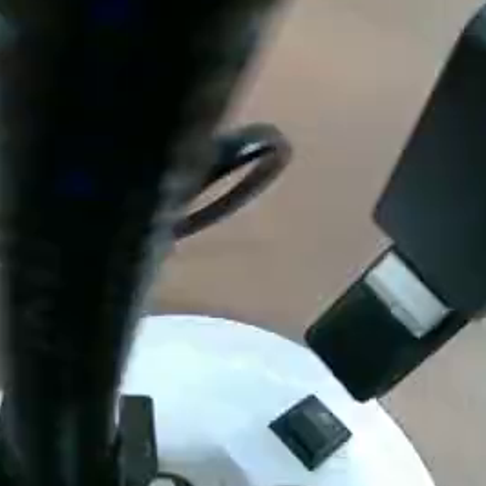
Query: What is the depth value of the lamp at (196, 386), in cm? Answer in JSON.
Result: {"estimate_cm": 20.8}
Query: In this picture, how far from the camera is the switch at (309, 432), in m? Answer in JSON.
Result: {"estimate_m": 0.199}
